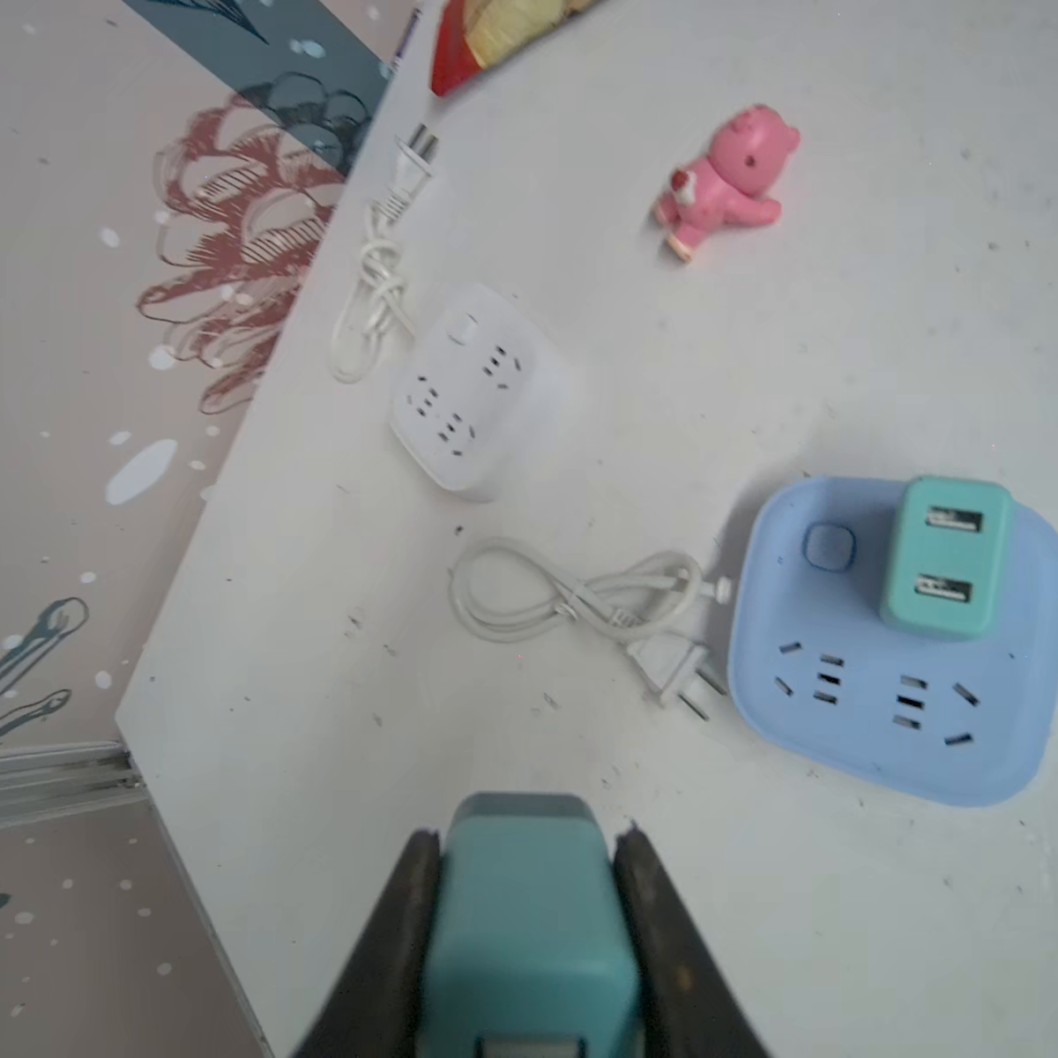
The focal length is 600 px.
The longest side of the teal plug at pixel (x=956, y=516) is approximately 4.1 centimetres.
Measured in 3D, the distance from the light blue socket block at pixel (x=808, y=637) to the teal plug at pixel (x=956, y=516) is 7.0 centimetres.
The nearer to the camera, of the light blue socket block at pixel (x=808, y=637) and the teal plug at pixel (x=956, y=516), is the teal plug.
